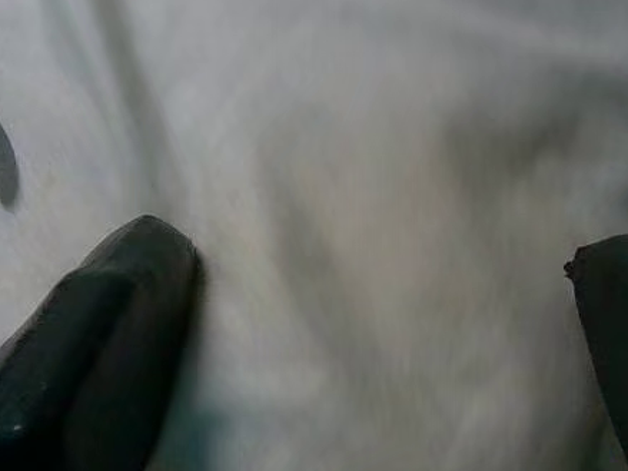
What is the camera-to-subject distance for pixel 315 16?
0.128 metres

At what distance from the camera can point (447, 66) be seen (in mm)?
129

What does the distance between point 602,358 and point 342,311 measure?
0.138ft

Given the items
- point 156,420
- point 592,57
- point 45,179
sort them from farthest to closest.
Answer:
point 592,57
point 45,179
point 156,420

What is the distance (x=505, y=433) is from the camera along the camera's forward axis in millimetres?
100

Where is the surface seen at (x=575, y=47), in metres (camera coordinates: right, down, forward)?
(0.068, -0.049, 0.149)

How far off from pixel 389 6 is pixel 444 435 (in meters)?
0.094

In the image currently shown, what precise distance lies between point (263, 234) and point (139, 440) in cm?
3.8

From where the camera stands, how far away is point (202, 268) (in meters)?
0.098

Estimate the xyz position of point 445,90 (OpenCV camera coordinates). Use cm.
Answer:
(2.9, -3.1, 12.5)

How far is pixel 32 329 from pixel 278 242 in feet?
0.142

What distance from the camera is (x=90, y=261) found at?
0.289 feet

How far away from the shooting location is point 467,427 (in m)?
0.096

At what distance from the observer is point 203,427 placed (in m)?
0.090

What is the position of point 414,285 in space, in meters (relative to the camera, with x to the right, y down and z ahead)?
(0.018, 0.009, 0.103)

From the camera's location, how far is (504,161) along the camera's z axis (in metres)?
0.122

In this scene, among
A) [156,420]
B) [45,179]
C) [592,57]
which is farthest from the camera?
[592,57]

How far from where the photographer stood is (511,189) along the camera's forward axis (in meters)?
0.120

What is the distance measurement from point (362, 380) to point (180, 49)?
75mm

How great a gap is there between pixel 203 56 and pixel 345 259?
0.052 meters

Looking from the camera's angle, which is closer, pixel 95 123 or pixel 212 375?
pixel 212 375

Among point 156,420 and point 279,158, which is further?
point 279,158
